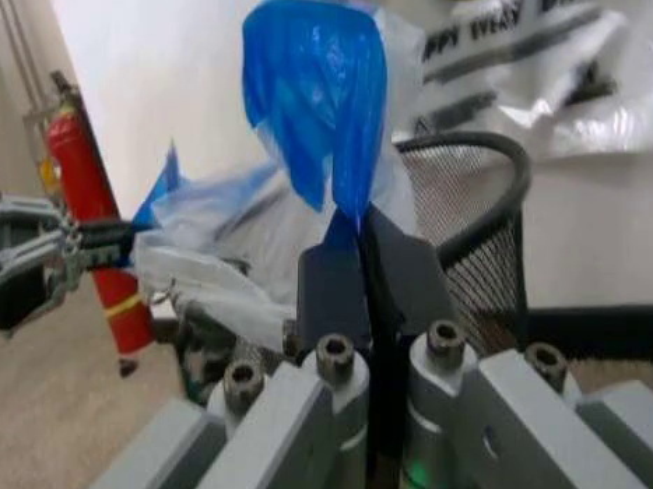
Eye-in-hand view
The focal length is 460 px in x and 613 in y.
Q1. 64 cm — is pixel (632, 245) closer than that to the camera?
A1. Yes.

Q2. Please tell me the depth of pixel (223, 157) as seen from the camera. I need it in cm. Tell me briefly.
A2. About 76.0 cm.

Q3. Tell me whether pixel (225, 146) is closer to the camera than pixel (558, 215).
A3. No.

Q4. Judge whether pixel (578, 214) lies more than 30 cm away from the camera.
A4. Yes.

